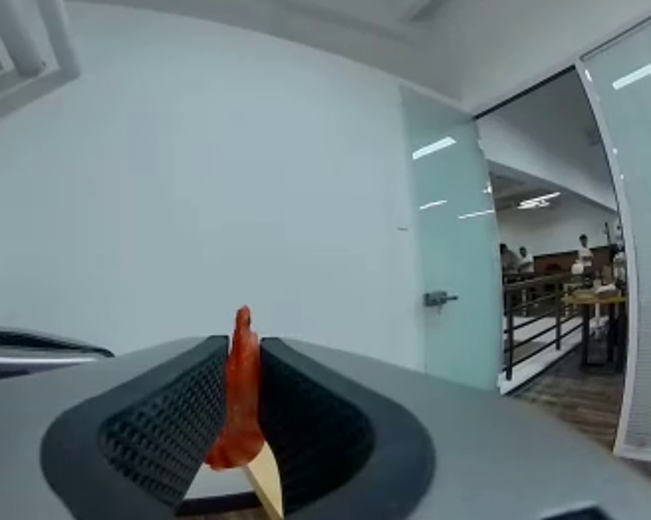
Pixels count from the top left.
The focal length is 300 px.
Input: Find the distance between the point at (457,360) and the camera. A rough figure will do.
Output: Roughly 6 feet.
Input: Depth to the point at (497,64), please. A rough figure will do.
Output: Roughly 6 feet.
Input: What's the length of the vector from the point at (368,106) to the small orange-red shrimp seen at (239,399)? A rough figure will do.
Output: Roughly 6 feet.
